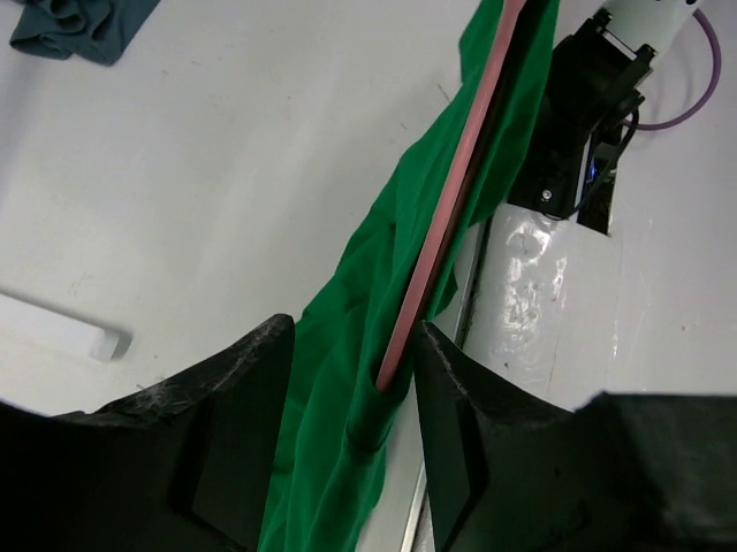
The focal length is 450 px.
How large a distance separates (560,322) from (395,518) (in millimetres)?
252

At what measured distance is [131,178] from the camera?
493mm

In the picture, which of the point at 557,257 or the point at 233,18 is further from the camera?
the point at 233,18

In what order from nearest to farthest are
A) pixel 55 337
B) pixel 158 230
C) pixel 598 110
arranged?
pixel 598 110, pixel 55 337, pixel 158 230

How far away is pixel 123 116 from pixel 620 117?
51.7cm

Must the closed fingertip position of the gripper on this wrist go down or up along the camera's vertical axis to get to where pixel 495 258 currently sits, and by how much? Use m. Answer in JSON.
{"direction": "up", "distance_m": 0.040}

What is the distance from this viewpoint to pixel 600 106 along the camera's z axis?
0.393m

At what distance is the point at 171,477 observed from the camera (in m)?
0.063

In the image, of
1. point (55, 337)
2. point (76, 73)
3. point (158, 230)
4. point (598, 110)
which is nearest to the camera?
point (598, 110)

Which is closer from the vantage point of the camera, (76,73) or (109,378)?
(109,378)

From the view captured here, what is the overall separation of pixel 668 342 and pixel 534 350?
145 millimetres

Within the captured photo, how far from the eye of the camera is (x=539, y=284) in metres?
0.472

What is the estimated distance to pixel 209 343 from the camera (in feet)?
1.482

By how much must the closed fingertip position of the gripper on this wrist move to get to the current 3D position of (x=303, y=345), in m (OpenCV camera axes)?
(-0.056, 0.046, 0.285)

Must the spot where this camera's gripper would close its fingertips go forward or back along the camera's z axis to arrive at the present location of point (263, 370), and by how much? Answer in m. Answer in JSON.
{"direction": "back", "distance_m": 0.036}

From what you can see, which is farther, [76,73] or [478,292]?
[76,73]

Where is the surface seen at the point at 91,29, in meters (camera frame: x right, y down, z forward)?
(-0.320, -0.291, 0.517)

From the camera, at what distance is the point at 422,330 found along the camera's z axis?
13.1 cm

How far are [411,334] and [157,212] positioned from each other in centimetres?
42.2

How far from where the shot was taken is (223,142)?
0.507 metres

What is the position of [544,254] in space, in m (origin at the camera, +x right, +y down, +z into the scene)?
(0.187, -0.027, 0.480)

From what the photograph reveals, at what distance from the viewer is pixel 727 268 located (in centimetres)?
48.8

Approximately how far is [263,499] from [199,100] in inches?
20.12

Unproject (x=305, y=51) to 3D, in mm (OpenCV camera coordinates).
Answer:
(-75, -276, 541)

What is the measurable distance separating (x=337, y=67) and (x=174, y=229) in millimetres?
269

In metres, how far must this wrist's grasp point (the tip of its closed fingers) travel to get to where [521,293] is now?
0.359

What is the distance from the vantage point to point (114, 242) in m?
0.475
